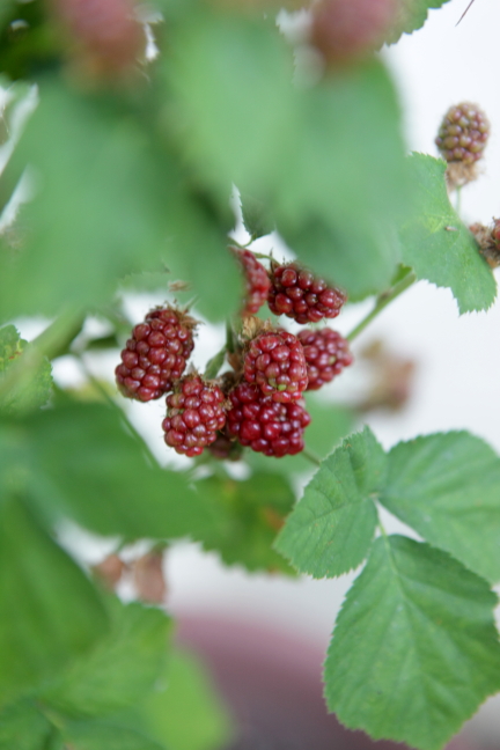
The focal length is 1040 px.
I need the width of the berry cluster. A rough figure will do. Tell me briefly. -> Somewhere near 5 centimetres.
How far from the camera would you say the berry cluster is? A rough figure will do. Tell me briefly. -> Roughly 23 centimetres from the viewpoint.
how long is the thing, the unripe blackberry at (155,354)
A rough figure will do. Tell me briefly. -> Approximately 2 centimetres.
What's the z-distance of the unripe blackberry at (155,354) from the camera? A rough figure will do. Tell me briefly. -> Looks like 23 centimetres.
